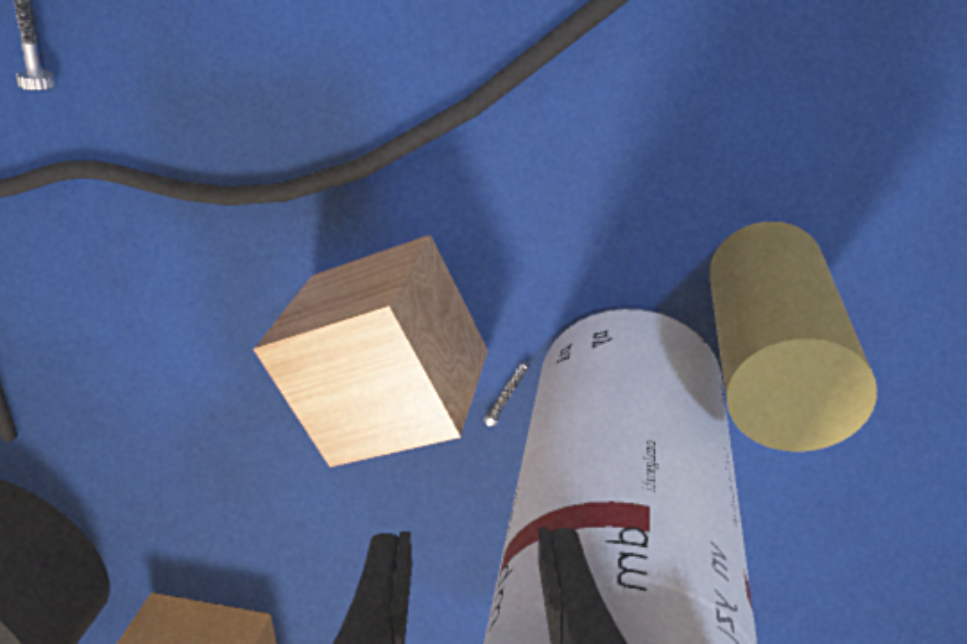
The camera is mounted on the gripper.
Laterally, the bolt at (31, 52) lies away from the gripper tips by 12.0 cm to the left.
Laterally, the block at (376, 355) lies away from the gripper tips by 2.4 cm to the left.
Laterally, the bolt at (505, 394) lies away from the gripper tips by 1.2 cm to the right.
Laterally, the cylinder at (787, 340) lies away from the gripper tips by 6.3 cm to the right.
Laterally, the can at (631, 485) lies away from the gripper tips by 3.2 cm to the right.
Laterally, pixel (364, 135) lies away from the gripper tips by 2.9 cm to the left.
